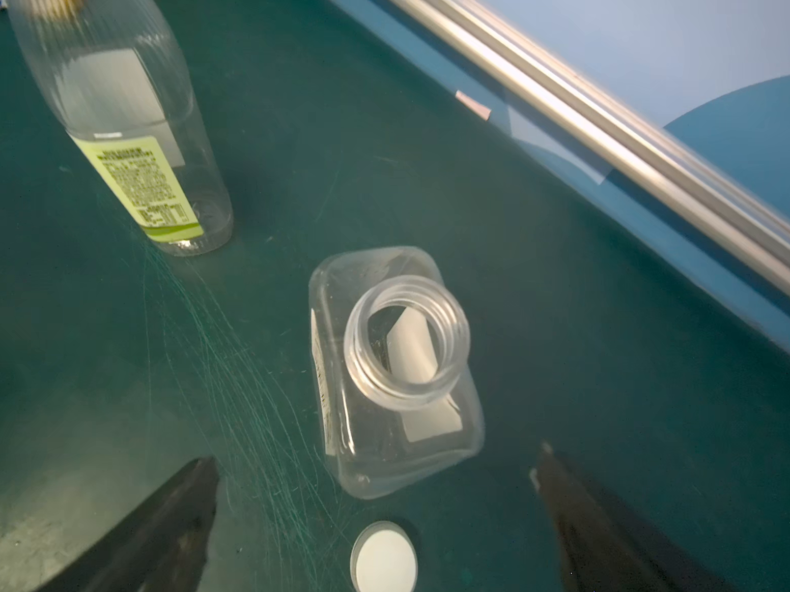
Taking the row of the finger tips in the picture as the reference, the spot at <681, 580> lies below it.
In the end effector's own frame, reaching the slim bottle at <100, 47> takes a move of 11.8 centimetres to the left, 10.6 centimetres up and 10.2 centimetres forward.
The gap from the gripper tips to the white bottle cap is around 15.4 centimetres.
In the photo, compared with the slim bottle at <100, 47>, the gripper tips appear lower.
